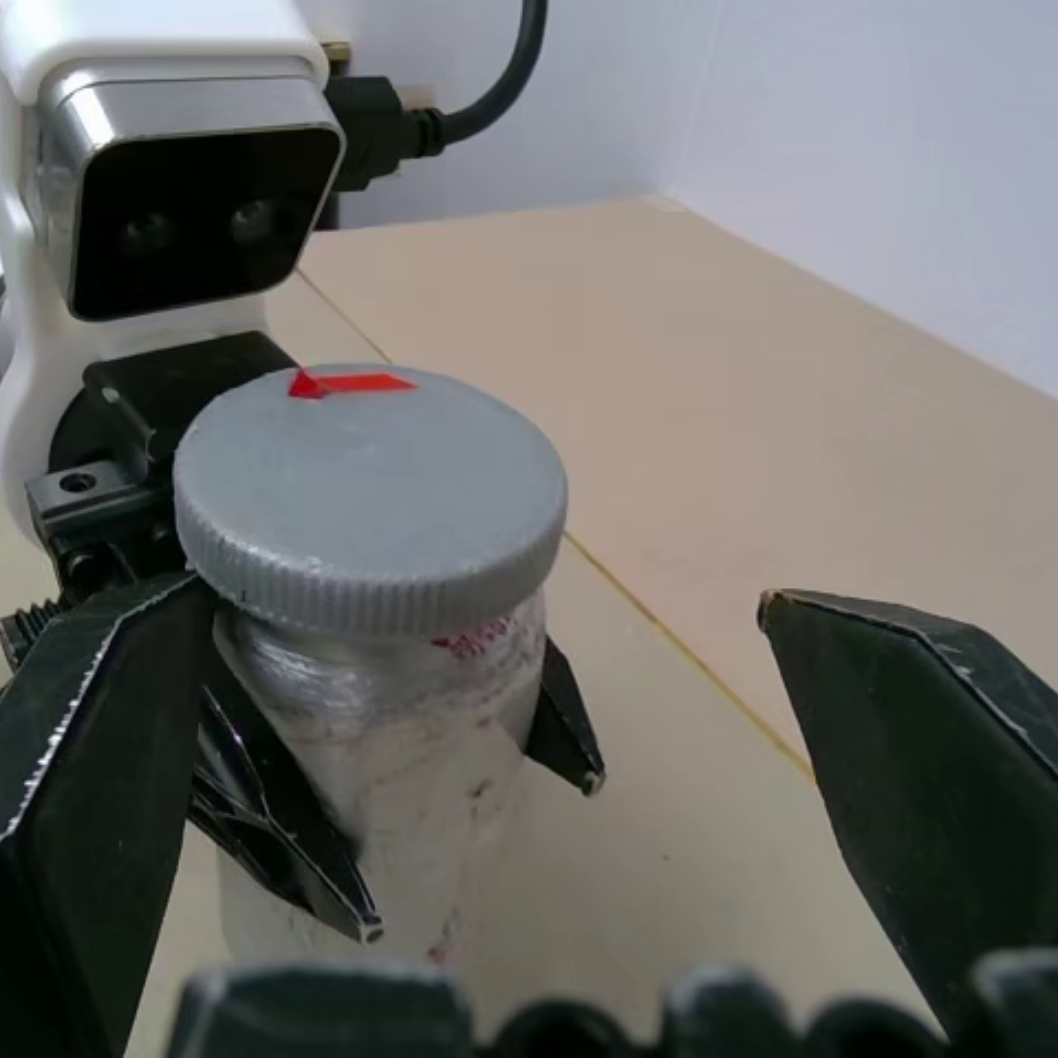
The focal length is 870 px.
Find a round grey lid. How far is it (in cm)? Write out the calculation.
Location: (393, 512)
Edge pixels: (177, 500), (565, 500)
Span in the image = 565 - 177 = 388 px
Actual span ≈ 4.6 cm
Distance from the camera = focal length * actual span / span in the image = 870 * 4.6 / 388 = 10.3 cm
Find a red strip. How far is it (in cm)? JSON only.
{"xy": [309, 386], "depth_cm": 12.9}
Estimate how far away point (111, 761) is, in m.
0.068
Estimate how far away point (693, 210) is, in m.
0.764
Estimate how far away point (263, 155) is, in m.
0.121
